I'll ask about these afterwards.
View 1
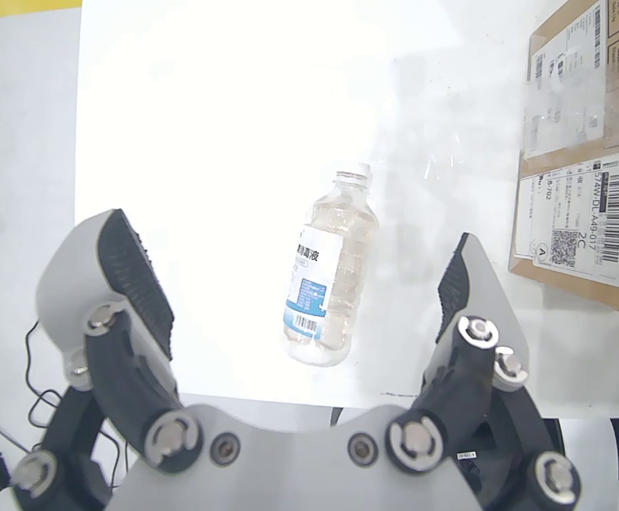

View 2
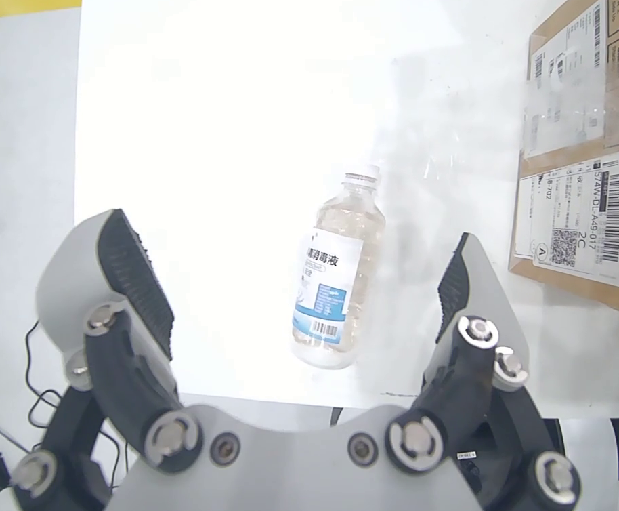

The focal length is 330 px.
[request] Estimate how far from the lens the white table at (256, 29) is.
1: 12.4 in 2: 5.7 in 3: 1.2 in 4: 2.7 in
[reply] 1
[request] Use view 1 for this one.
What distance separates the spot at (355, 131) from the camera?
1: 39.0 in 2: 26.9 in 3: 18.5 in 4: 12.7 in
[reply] 4
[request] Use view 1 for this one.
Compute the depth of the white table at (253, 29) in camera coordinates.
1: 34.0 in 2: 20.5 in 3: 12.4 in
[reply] 3
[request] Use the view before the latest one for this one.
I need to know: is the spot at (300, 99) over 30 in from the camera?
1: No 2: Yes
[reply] 1
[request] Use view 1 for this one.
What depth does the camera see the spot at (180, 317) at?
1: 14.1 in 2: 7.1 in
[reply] 1
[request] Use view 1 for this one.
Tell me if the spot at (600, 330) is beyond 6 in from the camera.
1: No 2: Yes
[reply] 2
